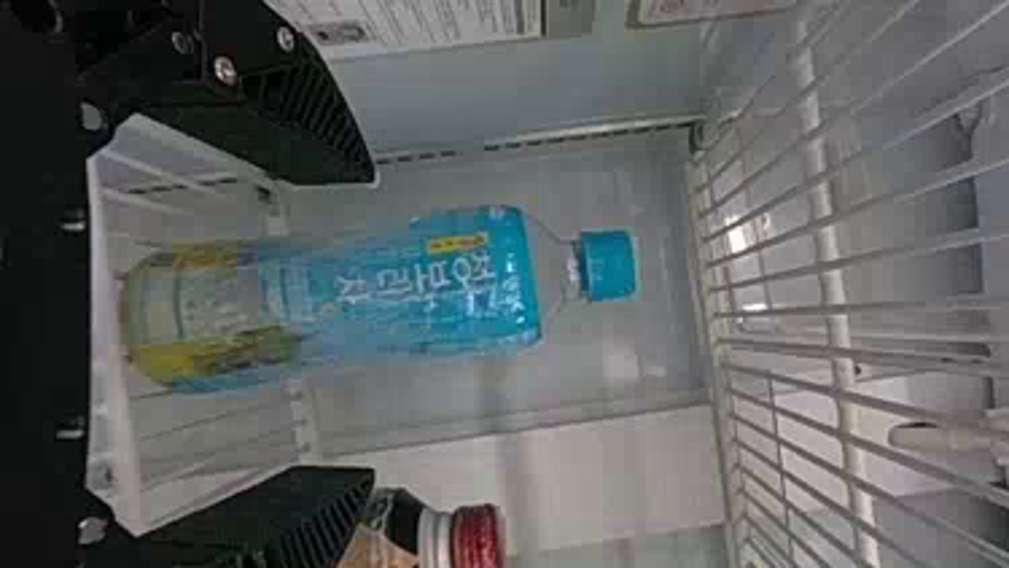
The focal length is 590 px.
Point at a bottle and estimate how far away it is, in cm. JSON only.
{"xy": [248, 310], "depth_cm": 22.5}
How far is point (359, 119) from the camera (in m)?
0.312
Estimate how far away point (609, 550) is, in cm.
41.4
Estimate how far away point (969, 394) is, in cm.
40.6
